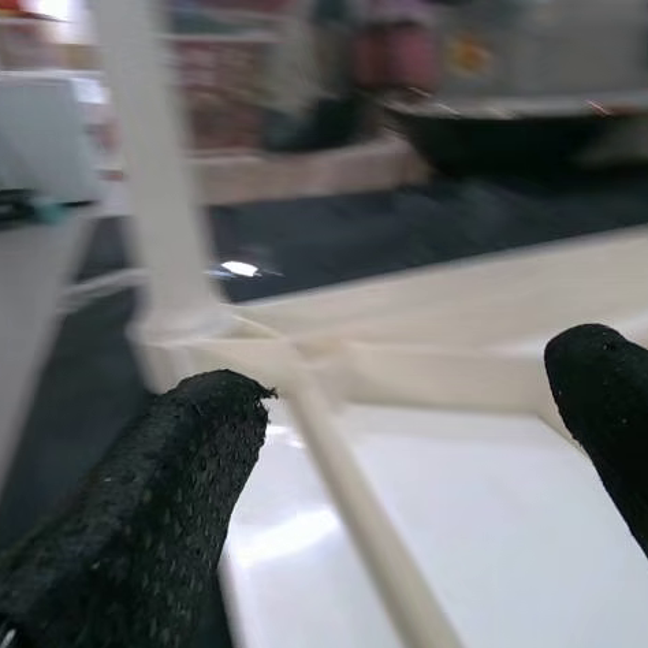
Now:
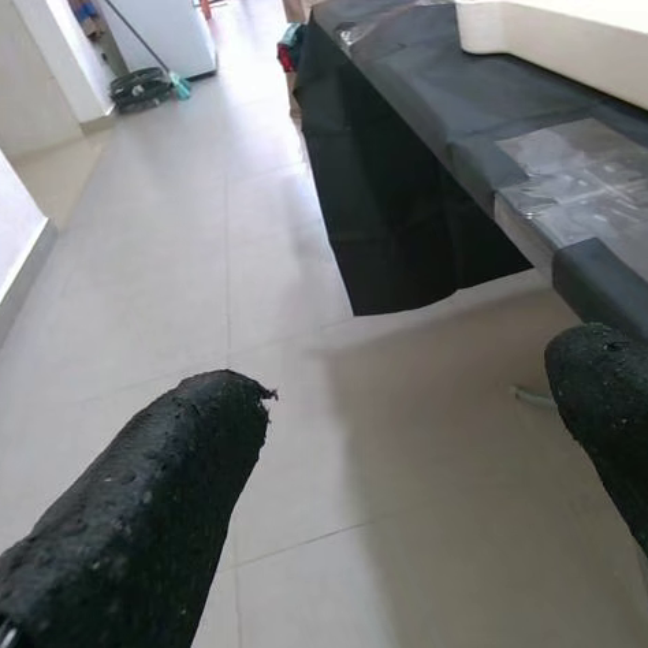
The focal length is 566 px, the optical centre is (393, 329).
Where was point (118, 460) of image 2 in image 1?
on the gripper
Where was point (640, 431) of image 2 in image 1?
on the gripper
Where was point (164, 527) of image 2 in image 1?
on the gripper
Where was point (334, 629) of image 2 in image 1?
out of view
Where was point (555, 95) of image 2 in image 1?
hidden
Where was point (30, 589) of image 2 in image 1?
on the gripper
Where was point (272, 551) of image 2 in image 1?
out of view
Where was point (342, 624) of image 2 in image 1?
out of view
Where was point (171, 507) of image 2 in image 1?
on the gripper
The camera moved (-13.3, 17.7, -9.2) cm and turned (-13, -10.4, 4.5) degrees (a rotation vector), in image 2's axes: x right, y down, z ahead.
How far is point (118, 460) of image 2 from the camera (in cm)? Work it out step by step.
In image 1: it moves with the camera, so can't triangulate
Estimated depth ≈ 6.7 cm
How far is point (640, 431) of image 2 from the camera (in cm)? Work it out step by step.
In image 1: it moves with the camera, so can't triangulate
Estimated depth ≈ 7.4 cm
